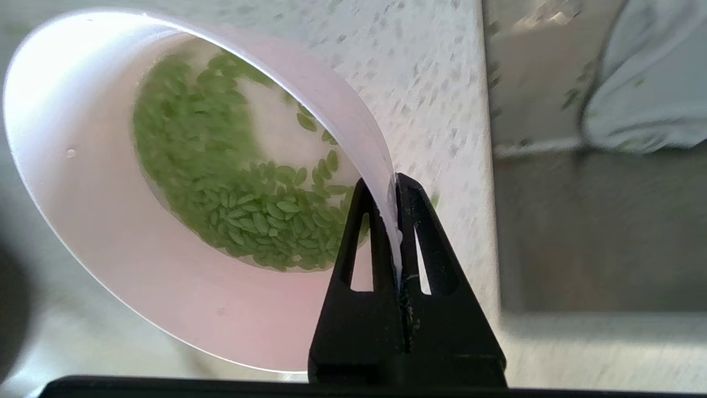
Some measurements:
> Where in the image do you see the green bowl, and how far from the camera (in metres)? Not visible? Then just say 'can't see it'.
can't see it
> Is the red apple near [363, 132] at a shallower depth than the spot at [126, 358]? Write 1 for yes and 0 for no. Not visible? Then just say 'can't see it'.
can't see it
